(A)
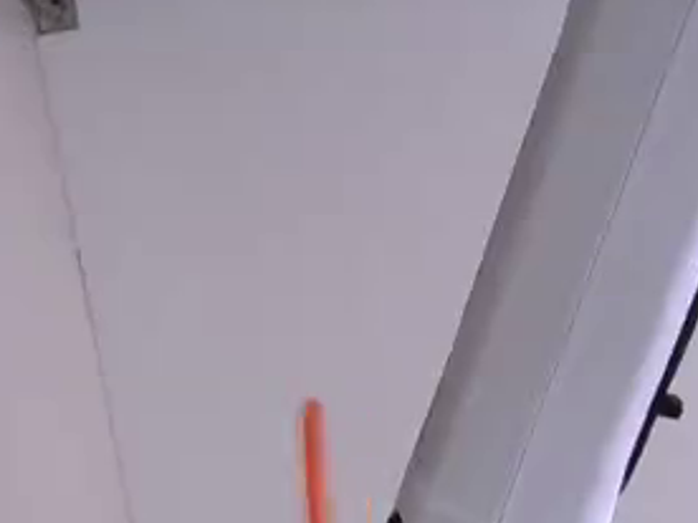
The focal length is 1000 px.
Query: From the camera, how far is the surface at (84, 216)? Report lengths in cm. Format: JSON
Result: {"value_cm": 83.5}
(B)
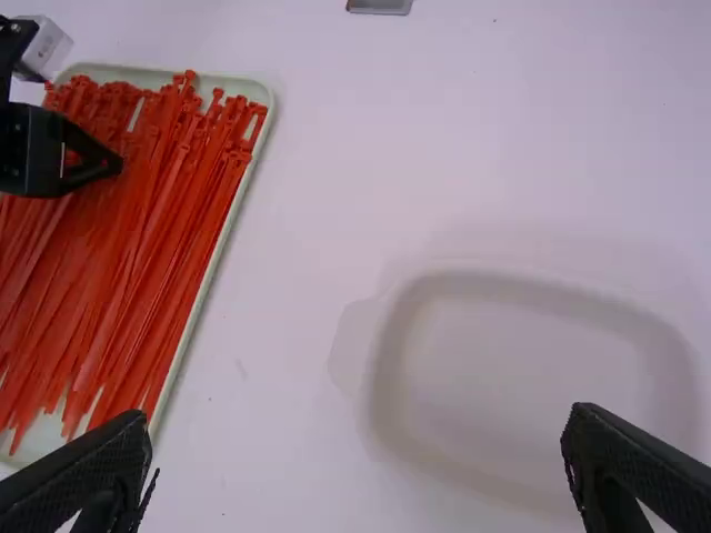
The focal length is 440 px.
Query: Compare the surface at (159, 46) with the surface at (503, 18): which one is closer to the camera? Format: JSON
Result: {"value": "surface at (503, 18)"}
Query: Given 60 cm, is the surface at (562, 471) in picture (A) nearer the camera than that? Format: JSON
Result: {"value": true}
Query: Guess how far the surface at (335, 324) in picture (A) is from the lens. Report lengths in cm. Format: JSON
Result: {"value_cm": 81.6}
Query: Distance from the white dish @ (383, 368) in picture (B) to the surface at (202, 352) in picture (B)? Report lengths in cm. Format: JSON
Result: {"value_cm": 15.0}
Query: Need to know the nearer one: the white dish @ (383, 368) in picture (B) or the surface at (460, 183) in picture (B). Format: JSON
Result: {"value": "white dish @ (383, 368) in picture (B)"}
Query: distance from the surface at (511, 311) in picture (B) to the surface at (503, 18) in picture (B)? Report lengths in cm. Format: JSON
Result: {"value_cm": 26.7}
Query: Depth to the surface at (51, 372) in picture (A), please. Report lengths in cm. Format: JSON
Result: {"value_cm": 78.1}
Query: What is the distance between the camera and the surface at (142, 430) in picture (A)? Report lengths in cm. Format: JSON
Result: {"value_cm": 86.4}
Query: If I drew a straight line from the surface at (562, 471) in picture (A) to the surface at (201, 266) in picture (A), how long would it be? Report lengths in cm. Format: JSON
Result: {"value_cm": 60.3}
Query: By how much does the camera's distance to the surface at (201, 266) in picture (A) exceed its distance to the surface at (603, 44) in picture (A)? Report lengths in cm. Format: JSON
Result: {"value_cm": 59.0}
